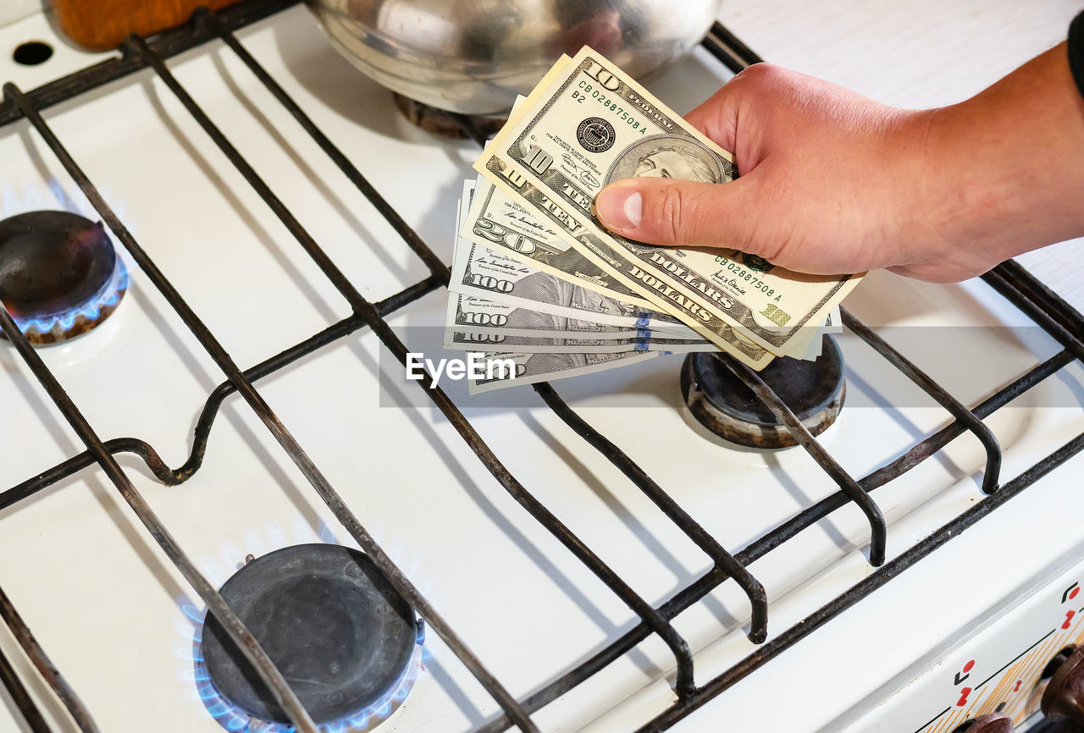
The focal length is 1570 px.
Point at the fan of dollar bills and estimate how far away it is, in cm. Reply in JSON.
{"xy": [604, 274], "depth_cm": 74.5}
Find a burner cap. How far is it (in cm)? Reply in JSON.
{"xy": [313, 631], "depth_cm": 65.5}
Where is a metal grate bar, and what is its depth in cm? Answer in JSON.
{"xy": [433, 393], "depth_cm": 69.5}
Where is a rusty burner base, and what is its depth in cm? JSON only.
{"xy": [750, 411], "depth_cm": 72.1}
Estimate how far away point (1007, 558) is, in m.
0.673
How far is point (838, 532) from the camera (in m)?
0.702
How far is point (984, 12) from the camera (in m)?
0.927
